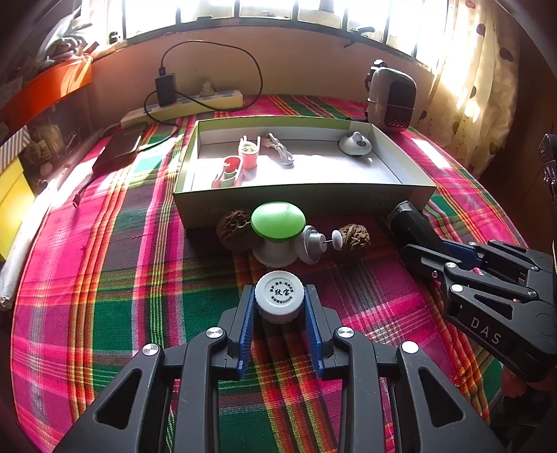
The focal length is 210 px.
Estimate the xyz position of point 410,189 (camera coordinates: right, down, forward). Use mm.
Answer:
(123, -44, 169)

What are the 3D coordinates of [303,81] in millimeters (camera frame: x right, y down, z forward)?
(67, -407, 455)

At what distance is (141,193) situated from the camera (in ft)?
0.614

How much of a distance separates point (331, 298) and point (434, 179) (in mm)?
269

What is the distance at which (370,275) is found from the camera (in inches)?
5.70

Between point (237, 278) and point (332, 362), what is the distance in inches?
3.38

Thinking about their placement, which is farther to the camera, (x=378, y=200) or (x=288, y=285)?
(x=378, y=200)

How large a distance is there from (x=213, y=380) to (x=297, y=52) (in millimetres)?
607

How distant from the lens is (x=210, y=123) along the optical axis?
0.225m

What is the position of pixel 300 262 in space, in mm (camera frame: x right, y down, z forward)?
(15, 18, 148)

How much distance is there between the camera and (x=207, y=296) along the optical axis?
0.127m

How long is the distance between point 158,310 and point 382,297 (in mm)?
150

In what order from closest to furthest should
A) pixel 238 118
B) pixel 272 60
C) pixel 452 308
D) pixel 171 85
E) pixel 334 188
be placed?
pixel 452 308 → pixel 334 188 → pixel 238 118 → pixel 171 85 → pixel 272 60

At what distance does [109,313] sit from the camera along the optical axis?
4.25 inches

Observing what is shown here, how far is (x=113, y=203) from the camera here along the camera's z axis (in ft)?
0.581

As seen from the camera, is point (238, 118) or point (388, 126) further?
point (388, 126)

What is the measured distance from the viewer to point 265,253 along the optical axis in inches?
5.60

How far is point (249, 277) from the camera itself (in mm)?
138

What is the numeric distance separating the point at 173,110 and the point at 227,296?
38.2 centimetres

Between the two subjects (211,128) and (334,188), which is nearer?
(334,188)

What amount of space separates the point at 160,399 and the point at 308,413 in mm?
77

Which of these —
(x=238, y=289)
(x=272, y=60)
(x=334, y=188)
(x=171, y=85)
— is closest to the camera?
(x=238, y=289)

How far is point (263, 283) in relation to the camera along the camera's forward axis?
115 millimetres
